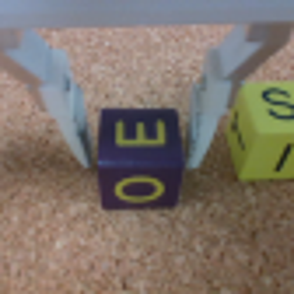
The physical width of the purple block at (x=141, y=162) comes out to 3 centimetres.
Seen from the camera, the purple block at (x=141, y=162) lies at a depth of 15 centimetres.
